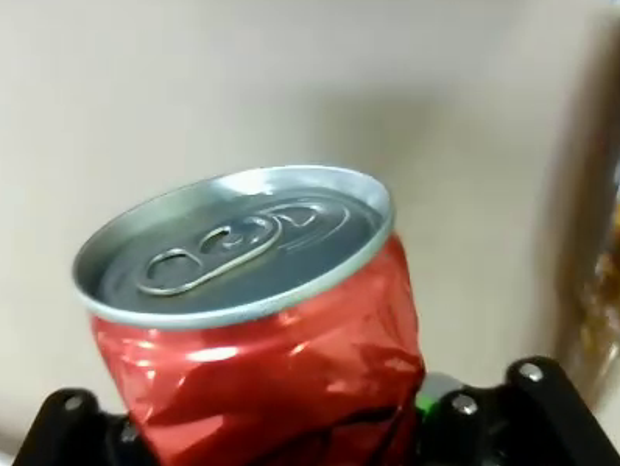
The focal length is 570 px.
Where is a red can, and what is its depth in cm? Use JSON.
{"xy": [248, 296], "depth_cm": 9.3}
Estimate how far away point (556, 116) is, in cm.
21.2
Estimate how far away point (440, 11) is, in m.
0.208
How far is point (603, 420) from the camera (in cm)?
24.4
